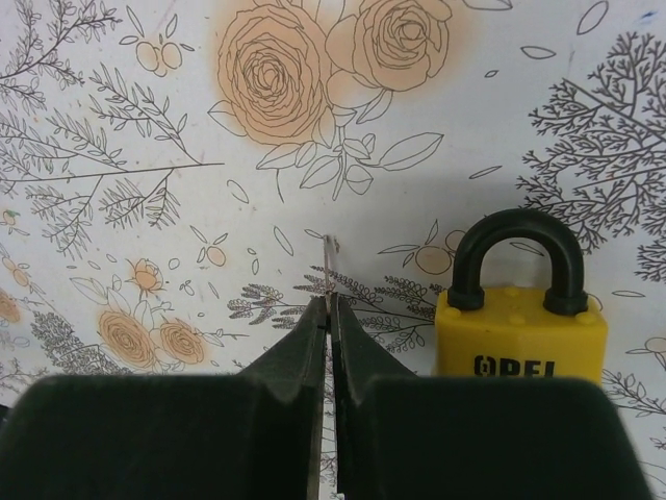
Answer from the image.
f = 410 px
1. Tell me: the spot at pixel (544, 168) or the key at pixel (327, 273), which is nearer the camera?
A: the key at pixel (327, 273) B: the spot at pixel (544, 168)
B
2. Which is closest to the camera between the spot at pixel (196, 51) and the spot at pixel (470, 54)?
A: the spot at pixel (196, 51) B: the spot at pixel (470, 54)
B
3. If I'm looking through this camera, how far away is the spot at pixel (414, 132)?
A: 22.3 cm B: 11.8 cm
B
